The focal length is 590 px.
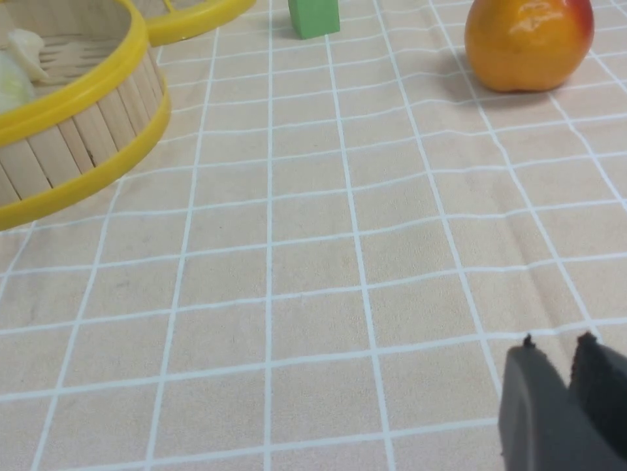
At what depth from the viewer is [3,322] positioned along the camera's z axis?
309mm

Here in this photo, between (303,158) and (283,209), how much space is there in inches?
1.98

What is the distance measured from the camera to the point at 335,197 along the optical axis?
350mm

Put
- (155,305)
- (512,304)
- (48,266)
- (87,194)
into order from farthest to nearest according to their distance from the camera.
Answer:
1. (87,194)
2. (48,266)
3. (155,305)
4. (512,304)

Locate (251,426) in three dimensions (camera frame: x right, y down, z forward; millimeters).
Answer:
(-26, 80, 247)

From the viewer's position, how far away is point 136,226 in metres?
0.35

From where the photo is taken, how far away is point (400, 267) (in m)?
0.30

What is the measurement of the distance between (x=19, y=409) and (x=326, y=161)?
21.8cm

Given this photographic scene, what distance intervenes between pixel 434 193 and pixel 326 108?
12.3 centimetres

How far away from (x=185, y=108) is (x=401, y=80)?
16.2cm

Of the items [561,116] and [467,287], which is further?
[561,116]

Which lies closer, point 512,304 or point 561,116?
point 512,304

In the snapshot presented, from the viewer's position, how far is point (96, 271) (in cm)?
32.8

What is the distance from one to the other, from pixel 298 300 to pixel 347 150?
0.13 metres

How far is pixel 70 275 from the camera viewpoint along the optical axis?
329 millimetres

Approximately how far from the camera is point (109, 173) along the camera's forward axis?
38.4 centimetres

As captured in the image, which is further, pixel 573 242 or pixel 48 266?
pixel 48 266

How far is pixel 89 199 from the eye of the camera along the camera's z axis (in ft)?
1.24

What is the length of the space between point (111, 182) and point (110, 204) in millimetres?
22

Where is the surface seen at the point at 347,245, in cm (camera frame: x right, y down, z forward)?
(1.9, 0.5, 31.9)

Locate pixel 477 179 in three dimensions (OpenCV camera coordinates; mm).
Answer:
(96, -33, 345)

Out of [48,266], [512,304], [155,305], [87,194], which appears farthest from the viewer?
[87,194]

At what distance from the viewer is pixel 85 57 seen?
1.493ft
